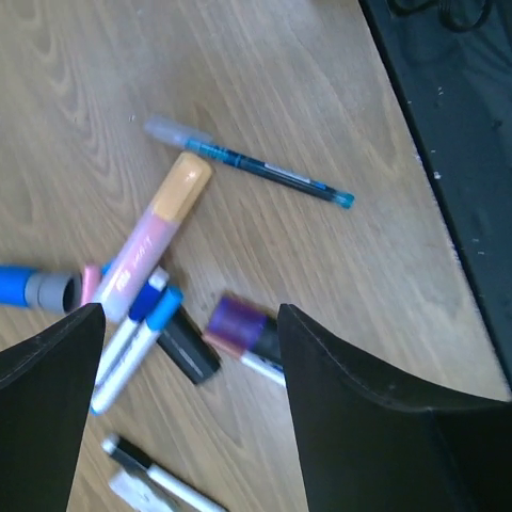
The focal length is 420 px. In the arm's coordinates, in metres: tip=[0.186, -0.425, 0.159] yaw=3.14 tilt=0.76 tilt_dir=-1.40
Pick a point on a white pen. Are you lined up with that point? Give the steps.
White pen: pixel (148, 296)
Spot straight below the gripper: (231, 263)
Offset right in the image ≈ -0.048 m
Offset up in the image ≈ -0.017 m
Image right, in the arm's axes = (cos(yaw), sin(yaw)) = (cos(3.14), sin(3.14)) = (-1.000, 0.002)
Image up, in the arm's axes = (-sin(yaw), cos(yaw)) = (-0.002, -1.000)
Move = offset right × image right + offset up × image up = -0.048 × (-1.000, 0.002) + (-0.017) × (-0.002, -1.000) = (0.048, 0.017) m
New position = tip + move = (0.186, -0.425) + (0.048, 0.017) = (0.234, -0.408) m
Distance to move = √(0.048² + 0.017²) = 0.051 m
Lined up (within 0.02 m)? 0.051 ≥ 0.02, so no
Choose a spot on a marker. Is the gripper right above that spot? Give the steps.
Marker: pixel (158, 319)
Spot straight below the gripper: (231, 263)
Offset right in the image ≈ -0.044 m
Offset up in the image ≈ -0.033 m
Image right, in the arm's axes = (cos(yaw), sin(yaw)) = (cos(3.14), sin(3.14)) = (-1.000, 0.002)
Image up, in the arm's axes = (-sin(yaw), cos(yaw)) = (-0.002, -1.000)
Move = offset right × image right + offset up × image up = -0.044 × (-1.000, 0.002) + (-0.033) × (-0.002, -1.000) = (0.044, 0.033) m
New position = tip + move = (0.186, -0.425) + (0.044, 0.033) = (0.230, -0.392) m
Distance to move = √(0.044² + 0.033²) = 0.055 m
Lined up (within 0.02 m)? 0.055 ≥ 0.02, so no
